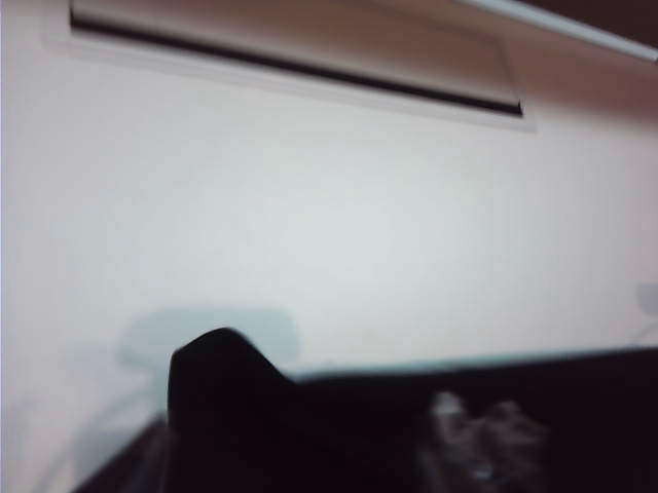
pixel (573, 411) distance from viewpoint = 30.4 cm
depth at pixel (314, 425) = 22.4 cm
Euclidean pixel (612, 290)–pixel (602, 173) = 13.5 cm
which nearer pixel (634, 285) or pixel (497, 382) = pixel (497, 382)
